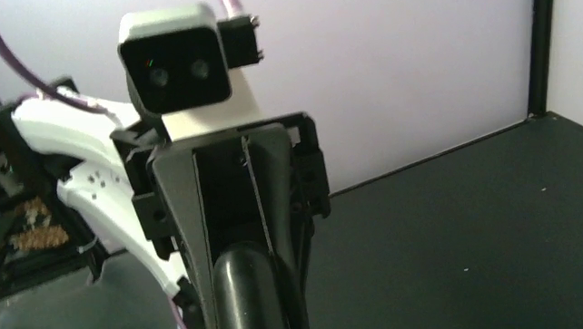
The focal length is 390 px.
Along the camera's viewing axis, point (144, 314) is 67 cm out.
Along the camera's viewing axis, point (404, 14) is 71 cm out.
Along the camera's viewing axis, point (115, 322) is 67 cm out.
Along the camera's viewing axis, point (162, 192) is 18 cm out.
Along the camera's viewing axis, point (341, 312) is 57 cm out.
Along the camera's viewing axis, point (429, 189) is 73 cm out.
